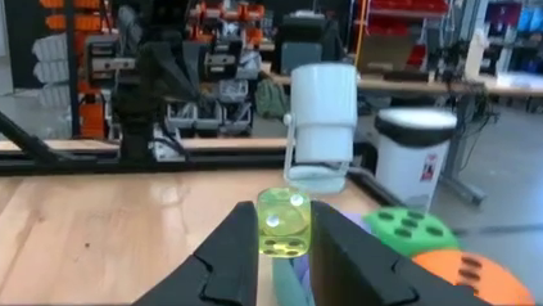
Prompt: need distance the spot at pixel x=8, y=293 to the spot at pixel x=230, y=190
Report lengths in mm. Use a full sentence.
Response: The spot at pixel x=8, y=293 and the spot at pixel x=230, y=190 are 334 mm apart.

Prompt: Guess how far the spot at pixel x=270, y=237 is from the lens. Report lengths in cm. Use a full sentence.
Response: The spot at pixel x=270, y=237 has a depth from the camera of 10.2 cm.

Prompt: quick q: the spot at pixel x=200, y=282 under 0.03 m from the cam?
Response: No

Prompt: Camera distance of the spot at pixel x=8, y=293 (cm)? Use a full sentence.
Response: The range from the camera to the spot at pixel x=8, y=293 is 38.1 cm.

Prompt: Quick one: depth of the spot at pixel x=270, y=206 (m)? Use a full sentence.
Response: The spot at pixel x=270, y=206 sits 0.106 m from the camera.

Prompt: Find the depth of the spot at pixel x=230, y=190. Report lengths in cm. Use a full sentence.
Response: The z-distance from the camera to the spot at pixel x=230, y=190 is 64.6 cm.

